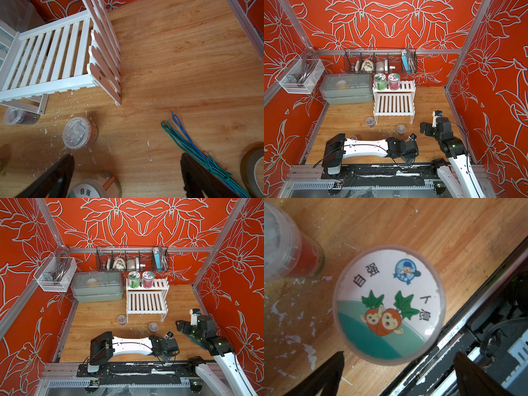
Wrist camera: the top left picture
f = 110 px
Tell me if the tape roll seen at (246, 169) is further right than the fingers.
Yes.

Robot, how far forward along the approach axis is the tape roll seen at (246, 169) from your fingertips? Measure in mm. Roughly is fine. Number only.
62

